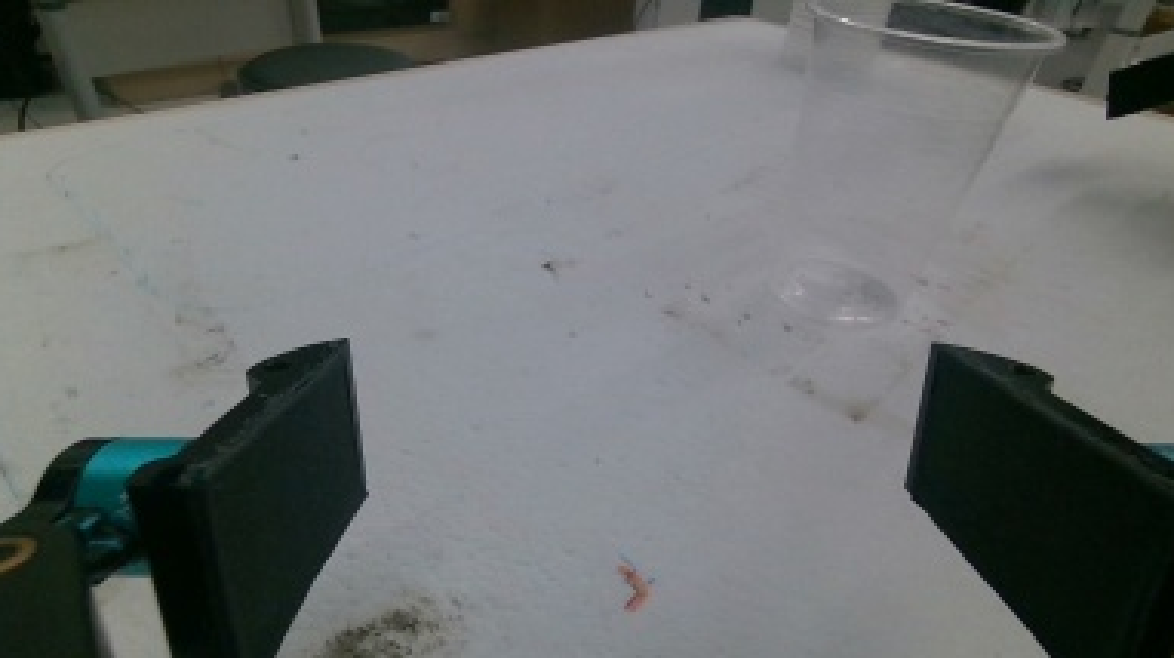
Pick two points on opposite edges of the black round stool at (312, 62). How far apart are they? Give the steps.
Real size ≈ 28.0 cm
Edge pixels: (236, 76), (388, 50)
Size in the image = √((388 - 236)² + (76 - 50)²) = 154 px
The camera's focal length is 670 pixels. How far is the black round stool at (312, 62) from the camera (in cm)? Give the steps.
Depth = focal length × real size / size in the image = 670 × 28.0 / 154 = 121.8 cm
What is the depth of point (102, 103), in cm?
157.2
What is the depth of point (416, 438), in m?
0.178
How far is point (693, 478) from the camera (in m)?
0.173
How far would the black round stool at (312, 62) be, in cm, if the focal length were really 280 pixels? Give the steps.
Depth = focal length × real size / size in the image = 280 × 28.0 / 154 = 50.9 cm
